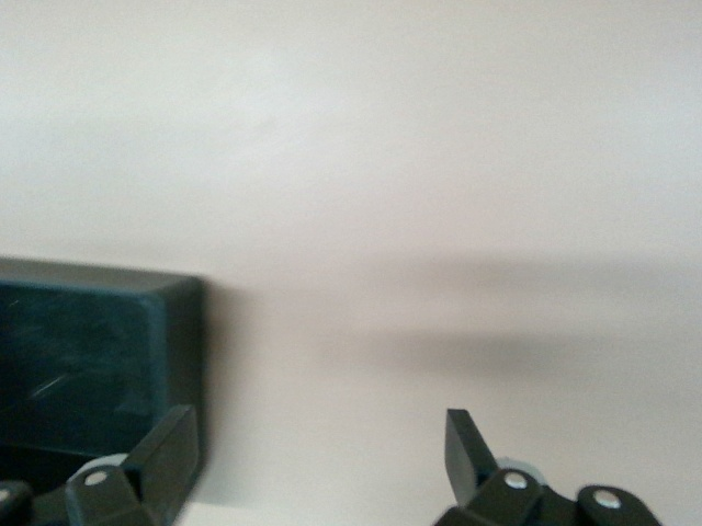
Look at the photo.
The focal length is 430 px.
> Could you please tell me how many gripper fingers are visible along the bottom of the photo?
Two
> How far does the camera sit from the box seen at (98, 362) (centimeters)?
41.7cm
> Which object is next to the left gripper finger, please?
A dark, box-shaped object
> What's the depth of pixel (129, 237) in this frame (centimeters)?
41.5cm
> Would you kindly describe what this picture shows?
A close-up view from a gripper shows two black fingers at the bottom, a dark box-like object with a glossy face on the left, and a pale, blurry surface with soft shadows behind them.
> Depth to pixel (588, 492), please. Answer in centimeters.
10.0cm
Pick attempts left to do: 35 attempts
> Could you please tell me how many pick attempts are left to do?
There are 35 pick attempts left to do.
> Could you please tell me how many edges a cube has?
A cube has 12 edges.
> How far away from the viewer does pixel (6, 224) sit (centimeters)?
43.0cm
